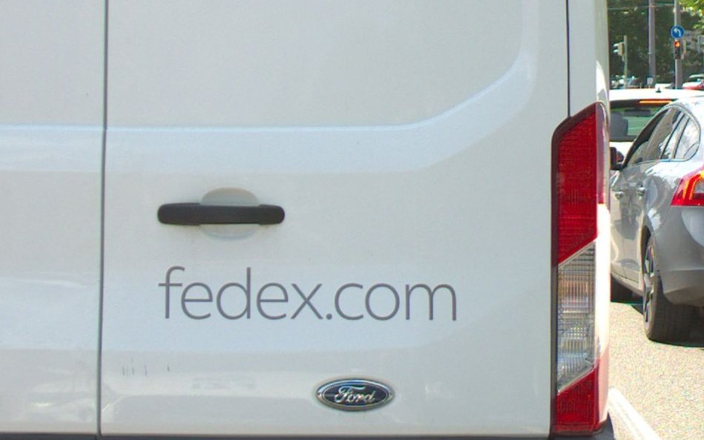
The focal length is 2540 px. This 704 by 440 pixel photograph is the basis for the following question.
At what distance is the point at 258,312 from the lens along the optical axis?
4.74 meters

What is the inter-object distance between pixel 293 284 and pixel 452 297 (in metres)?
0.30

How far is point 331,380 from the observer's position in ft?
15.5

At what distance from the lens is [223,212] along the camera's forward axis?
15.7ft

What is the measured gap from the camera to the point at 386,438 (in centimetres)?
475

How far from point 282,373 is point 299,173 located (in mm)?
373

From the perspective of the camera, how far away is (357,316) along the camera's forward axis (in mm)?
4760

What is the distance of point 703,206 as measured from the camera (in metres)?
14.0

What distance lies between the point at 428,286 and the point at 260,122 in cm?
44

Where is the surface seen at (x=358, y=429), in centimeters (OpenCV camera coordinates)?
(1, 39, 473)

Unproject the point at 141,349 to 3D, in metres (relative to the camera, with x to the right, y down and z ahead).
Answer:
(-0.39, 0.24, 4.72)

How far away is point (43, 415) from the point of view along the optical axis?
15.5ft

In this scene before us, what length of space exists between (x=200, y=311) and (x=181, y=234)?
0.15 meters

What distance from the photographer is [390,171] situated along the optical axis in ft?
15.7

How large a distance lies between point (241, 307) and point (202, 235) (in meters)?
0.15

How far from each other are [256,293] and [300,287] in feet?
0.28

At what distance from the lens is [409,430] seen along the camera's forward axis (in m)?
4.73

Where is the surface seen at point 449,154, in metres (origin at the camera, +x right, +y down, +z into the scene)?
(0.18, -0.12, 4.80)
